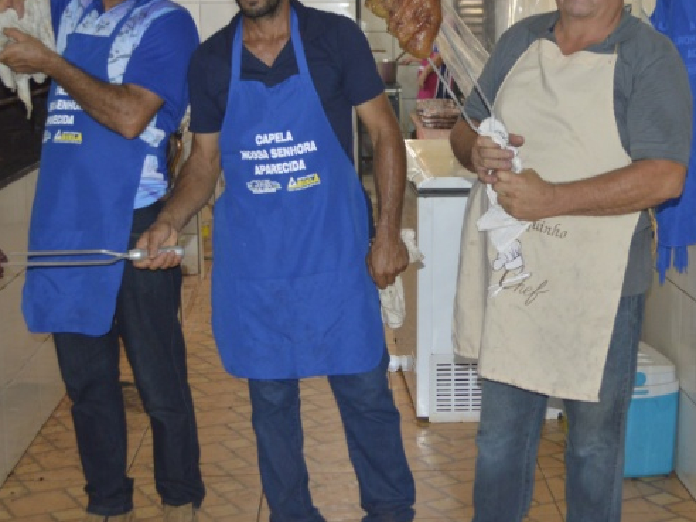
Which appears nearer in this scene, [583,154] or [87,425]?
[583,154]

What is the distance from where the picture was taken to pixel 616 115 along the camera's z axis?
9.19ft

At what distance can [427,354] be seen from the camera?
467 centimetres

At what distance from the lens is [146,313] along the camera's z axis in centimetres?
337

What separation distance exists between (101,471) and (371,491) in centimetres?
82

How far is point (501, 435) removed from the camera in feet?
9.91

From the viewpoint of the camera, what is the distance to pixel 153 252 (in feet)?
9.94

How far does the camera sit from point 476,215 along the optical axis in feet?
10.0

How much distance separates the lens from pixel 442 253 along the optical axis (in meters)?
4.64

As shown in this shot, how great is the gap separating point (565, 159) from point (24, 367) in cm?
249

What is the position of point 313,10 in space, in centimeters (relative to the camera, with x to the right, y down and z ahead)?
(-9, -68, 321)

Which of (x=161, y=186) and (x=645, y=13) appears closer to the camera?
(x=161, y=186)

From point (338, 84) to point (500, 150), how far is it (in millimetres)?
564

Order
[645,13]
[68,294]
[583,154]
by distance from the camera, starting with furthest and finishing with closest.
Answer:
[645,13], [68,294], [583,154]

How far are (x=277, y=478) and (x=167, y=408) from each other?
0.39m

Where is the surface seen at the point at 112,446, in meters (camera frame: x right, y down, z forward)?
(-0.70, 0.55, 3.56)

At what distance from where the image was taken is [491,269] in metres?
3.00

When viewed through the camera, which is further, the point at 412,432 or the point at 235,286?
the point at 412,432

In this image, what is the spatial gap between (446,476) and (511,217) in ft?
5.04

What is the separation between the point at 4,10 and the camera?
3.27 metres

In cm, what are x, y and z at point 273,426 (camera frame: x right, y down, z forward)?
(-21, 46, 330)

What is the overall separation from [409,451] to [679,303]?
1.16m

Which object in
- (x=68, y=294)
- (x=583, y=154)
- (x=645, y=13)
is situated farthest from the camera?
(x=645, y=13)
